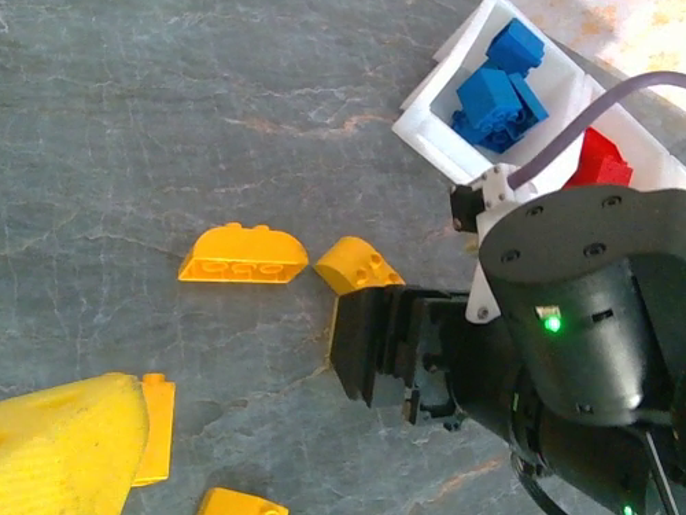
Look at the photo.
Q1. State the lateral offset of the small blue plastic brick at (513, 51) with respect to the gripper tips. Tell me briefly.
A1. Approximately 9.4 cm to the right.

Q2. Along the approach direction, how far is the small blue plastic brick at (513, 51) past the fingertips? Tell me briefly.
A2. About 42.0 cm.

